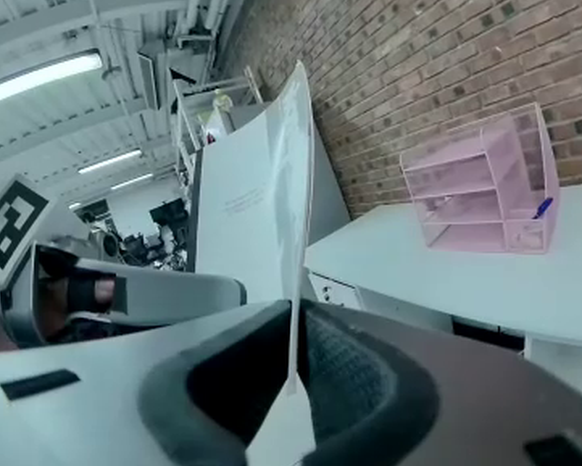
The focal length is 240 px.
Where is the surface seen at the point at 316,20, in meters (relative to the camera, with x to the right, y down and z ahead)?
(0.134, -1.085, 0.953)

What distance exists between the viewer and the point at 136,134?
3.27 m

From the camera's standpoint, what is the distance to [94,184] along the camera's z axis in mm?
3388

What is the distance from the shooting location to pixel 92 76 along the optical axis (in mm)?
1925

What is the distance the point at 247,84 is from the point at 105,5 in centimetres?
127.4

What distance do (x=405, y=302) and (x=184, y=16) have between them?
2311 millimetres

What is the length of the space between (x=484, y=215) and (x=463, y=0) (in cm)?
69.5

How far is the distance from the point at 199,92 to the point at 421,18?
146.9 centimetres

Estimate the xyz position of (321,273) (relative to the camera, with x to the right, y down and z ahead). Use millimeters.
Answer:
(109, 147, 887)

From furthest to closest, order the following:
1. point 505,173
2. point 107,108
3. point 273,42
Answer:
point 107,108
point 273,42
point 505,173

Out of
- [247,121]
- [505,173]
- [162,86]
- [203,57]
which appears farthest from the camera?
[162,86]

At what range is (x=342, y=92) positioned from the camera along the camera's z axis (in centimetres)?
108.5

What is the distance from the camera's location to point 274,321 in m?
0.10

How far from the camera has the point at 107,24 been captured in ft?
4.29

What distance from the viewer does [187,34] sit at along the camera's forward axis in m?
1.54

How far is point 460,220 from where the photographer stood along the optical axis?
52.0 cm

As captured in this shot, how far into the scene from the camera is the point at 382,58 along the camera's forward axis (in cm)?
81.2

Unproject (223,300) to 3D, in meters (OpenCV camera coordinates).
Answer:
(-0.039, 0.040, 0.141)

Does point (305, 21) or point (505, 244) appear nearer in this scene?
point (505, 244)

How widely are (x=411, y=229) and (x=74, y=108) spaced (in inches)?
152.39

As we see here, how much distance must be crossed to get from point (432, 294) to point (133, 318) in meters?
0.55

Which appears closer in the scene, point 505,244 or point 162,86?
point 505,244

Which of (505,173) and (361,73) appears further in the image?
(361,73)
